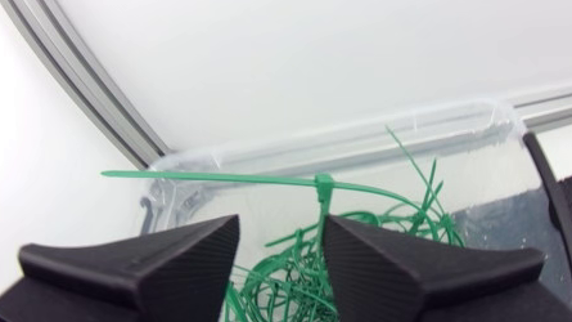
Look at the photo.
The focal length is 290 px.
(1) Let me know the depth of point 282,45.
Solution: 27.3 centimetres.
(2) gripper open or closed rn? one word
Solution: Open
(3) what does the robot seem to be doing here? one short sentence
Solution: It seems to be picking zip ties out of a clear bin, or dropping them into it.
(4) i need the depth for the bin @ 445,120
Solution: 33.3 centimetres.
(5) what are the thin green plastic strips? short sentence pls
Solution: They look like green zip ties.
